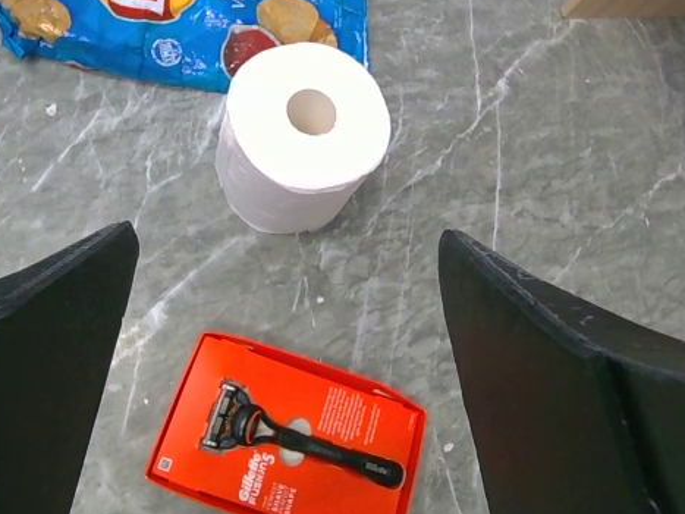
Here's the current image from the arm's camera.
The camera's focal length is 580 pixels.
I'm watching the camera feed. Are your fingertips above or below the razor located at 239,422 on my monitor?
In the image, the fingertips are above the razor located at 239,422.
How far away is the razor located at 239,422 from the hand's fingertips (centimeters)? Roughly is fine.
The fingertips are 28 centimeters from the razor located at 239,422.
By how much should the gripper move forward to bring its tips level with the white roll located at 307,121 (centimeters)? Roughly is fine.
Around 20 centimeters forward.
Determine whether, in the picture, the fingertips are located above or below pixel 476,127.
The fingertips appear below pixel 476,127 in the picture.
